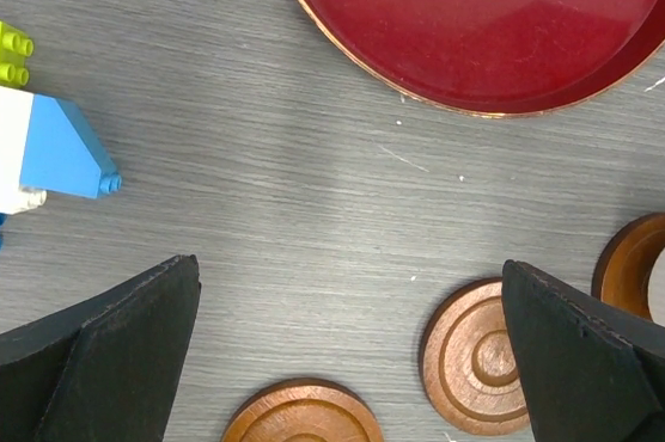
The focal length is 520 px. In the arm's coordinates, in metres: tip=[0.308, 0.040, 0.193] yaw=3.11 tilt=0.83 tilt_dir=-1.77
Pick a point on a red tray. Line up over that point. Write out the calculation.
Red tray: pixel (504, 12)
Spot straight below the gripper: (301, 219)
Gap right in the picture ~ 0.130 m
Gap up in the picture ~ 0.133 m
Picture right, in the arm's axes = (cos(yaw), sin(yaw)) = (cos(3.11), sin(3.11)) = (-1.000, 0.032)
Picture up, in the arm's axes = (-sin(yaw), cos(yaw)) = (-0.032, -1.000)
Move = gap right * picture right + gap up * picture up = 0.130 * (-1.000, 0.032) + 0.133 * (-0.032, -1.000) = (-0.134, -0.129) m
Target = tip + move = (0.308, 0.040) + (-0.134, -0.129) = (0.174, -0.089) m
Length of the move = sqrt((-0.134)**2 + (-0.129)**2) = 0.186 m
Lined up before moving (within 0.02 m)? 0.186 >= 0.02, so no
